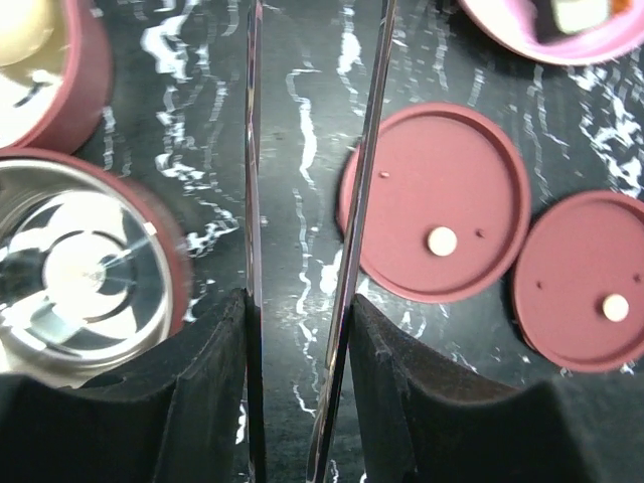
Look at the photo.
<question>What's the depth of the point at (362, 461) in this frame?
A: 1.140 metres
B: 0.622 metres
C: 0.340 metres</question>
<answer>C</answer>
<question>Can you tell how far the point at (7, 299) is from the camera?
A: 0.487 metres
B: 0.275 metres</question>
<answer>B</answer>
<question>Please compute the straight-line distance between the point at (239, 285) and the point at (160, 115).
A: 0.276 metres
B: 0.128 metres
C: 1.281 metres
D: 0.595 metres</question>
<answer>B</answer>
